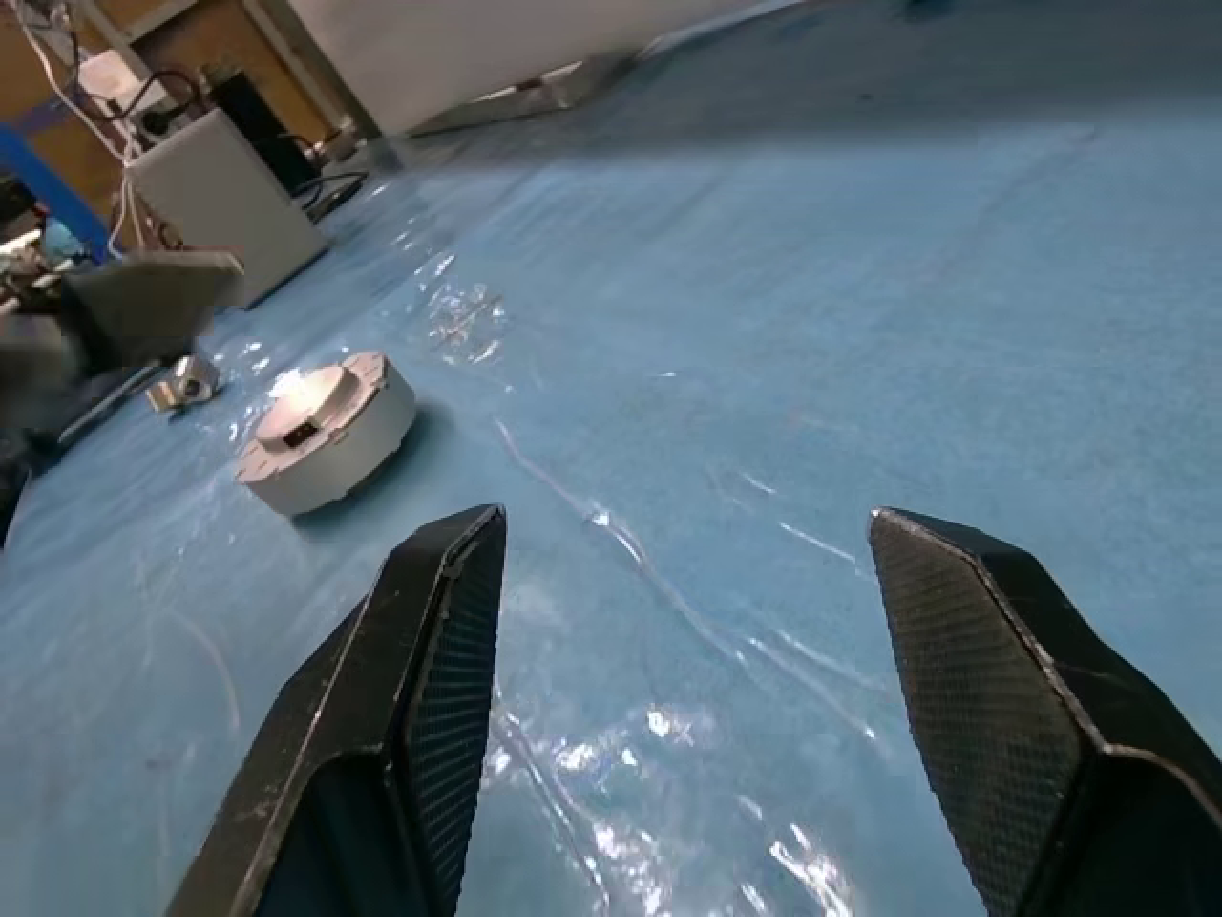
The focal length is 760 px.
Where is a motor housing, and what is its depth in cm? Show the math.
Pixel: (323, 430)
Opposite edges: (254, 493), (394, 368)
Size in the image = √((394 − 254)² + (493 − 368)²) = 188 px
Physical size ≈ 8.1 cm
Depth = focal length × physical size ÷ size in the image = 760 × 8.1 ÷ 188 = 32.7 cm
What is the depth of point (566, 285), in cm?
39.3
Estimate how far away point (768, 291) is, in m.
0.287
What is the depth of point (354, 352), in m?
0.493
